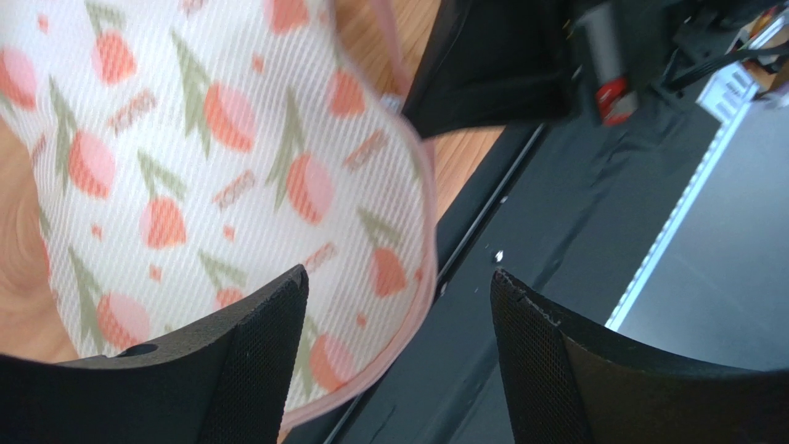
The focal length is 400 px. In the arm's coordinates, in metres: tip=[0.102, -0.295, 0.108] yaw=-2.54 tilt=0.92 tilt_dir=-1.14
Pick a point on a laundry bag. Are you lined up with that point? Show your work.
Laundry bag: pixel (231, 167)
Spot straight below the gripper: (381, 269)
Gap right in the image ≈ -0.069 m
Gap up in the image ≈ 0.046 m
Image right, in the arm's axes = (cos(yaw), sin(yaw)) = (cos(-2.54), sin(-2.54)) = (-0.824, -0.566)
Image up, in the arm's axes = (-sin(yaw), cos(yaw)) = (0.566, -0.824)
Move = gap right · image right + gap up · image up = -0.069 · (-0.824, -0.566) + 0.046 · (0.566, -0.824) = (0.083, 0.001) m
Target = tip + move = (0.102, -0.295) + (0.083, 0.001) = (0.185, -0.294) m
Distance to move = √(0.083² + 0.001²) = 0.083 m
Lined up (within 0.02 m)? 0.083 ≥ 0.02, so no
